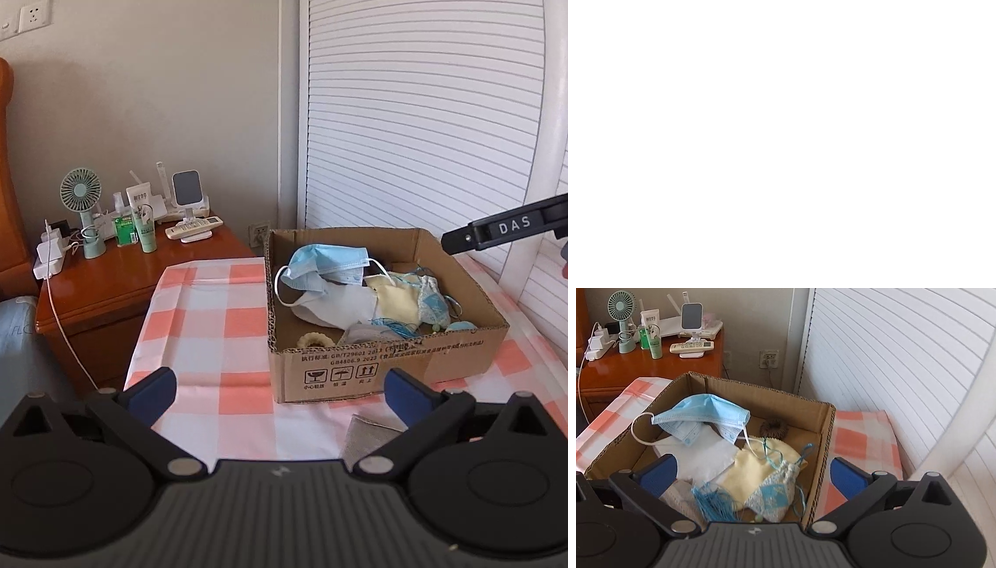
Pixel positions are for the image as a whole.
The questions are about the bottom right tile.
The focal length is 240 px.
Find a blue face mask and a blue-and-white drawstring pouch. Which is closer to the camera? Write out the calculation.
Blue face mask: pixel (702, 417), depth ≈ 35.1 cm
Blue-and-white drawstring pouch: pixel (778, 491), depth ≈ 26.2 cm
Compare the depths: 26.2 < 35.1
Answer: blue-and-white drawstring pouch
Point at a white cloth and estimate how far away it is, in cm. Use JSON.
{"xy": [705, 455], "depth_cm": 31.0}
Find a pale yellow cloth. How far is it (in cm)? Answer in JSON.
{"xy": [760, 468], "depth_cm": 29.8}
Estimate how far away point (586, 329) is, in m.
0.68
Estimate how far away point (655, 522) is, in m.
0.06
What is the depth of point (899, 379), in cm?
39.3
